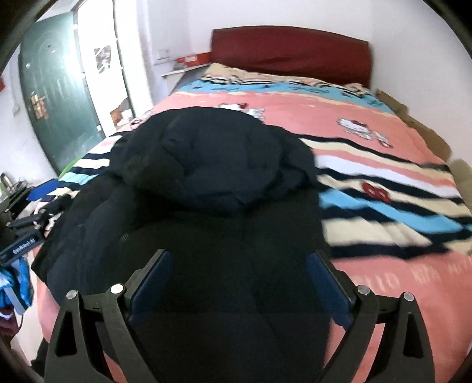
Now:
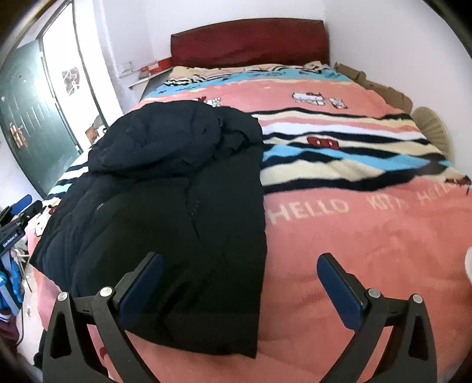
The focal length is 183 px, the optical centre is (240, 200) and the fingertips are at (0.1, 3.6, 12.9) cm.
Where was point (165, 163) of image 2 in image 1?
[213, 199]
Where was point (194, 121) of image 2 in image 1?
[252, 149]
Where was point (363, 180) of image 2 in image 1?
[410, 247]
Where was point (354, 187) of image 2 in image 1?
[402, 255]
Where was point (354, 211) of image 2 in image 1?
[402, 286]
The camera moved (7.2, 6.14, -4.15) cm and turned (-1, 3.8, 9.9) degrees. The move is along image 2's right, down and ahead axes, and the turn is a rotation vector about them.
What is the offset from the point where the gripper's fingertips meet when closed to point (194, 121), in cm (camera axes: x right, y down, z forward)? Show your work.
In image 1: (252, 149)
Lens distortion: too large to triangulate
Estimated depth: about 30.0 cm
Right of the camera: about -8.2 cm
Down from the camera: about -14.3 cm
Offset = (right, down, depth) - fingertips = (-8.2, -14.3, 30.0) - (0.1, 3.6, 12.9) = (-8.3, -17.9, 17.1) cm
Between the fingers? no
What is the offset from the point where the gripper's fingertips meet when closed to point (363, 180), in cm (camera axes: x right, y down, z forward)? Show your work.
In image 1: (410, 247)
Lens distortion: too large to triangulate
Estimated depth: about 26.0 cm
Right of the camera: about 21.2 cm
Down from the camera: about -3.5 cm
Offset = (right, down, depth) - fingertips = (21.2, -3.5, 26.0) - (0.1, 3.6, 12.9) = (21.1, -7.1, 13.1) cm
Between the fingers? no
